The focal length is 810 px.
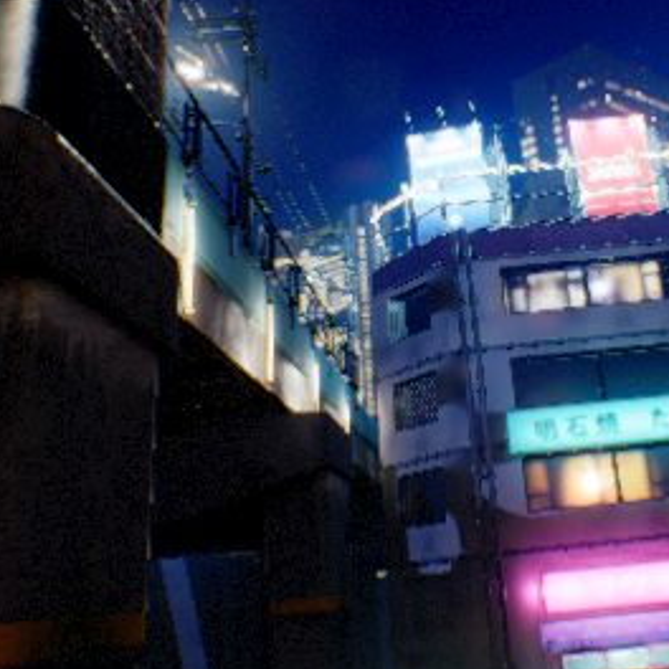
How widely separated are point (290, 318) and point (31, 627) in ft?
45.7

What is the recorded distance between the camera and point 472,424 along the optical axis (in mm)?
24116

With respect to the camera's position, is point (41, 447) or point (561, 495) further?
point (561, 495)

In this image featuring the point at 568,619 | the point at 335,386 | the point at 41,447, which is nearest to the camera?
the point at 41,447

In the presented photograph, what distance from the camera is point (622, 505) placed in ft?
75.5

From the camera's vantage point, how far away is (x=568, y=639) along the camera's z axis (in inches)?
860

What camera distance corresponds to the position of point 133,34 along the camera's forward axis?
401 inches

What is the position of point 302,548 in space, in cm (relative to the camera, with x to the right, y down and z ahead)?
(-55, 491, 1992)

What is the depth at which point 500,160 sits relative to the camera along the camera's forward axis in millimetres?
26978

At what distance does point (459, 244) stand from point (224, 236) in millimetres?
12228

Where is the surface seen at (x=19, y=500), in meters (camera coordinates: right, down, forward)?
(-2.43, 1.28, 7.16)

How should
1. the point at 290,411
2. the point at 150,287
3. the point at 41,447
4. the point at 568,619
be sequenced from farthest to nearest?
the point at 568,619, the point at 290,411, the point at 150,287, the point at 41,447

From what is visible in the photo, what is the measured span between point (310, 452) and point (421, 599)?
26.7 feet

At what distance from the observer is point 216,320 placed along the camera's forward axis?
15.0 m

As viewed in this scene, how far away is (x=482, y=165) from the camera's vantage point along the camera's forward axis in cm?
2814

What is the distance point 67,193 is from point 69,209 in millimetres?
143

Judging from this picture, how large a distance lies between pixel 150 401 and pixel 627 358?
738 inches

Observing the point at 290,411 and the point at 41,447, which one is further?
the point at 290,411

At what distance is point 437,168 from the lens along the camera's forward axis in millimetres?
28773

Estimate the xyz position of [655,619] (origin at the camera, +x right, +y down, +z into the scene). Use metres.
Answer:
(8.95, 7.82, 22.07)

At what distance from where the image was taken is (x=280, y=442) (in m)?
20.2

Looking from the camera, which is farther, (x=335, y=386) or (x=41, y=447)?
(x=335, y=386)

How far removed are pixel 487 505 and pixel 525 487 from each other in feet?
4.06
